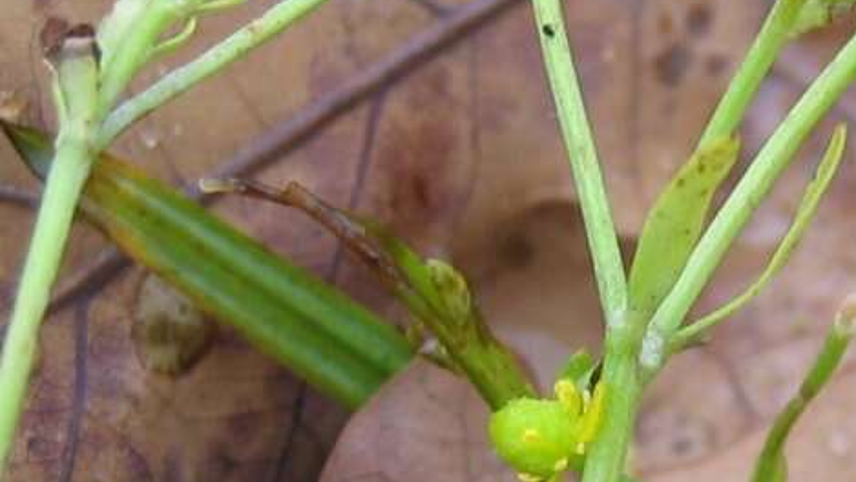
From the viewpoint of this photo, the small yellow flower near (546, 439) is 138 mm away.
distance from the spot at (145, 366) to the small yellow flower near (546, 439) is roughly 42 mm
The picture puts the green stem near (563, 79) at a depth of 148 mm.
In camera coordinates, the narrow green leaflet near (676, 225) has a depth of 143 mm.
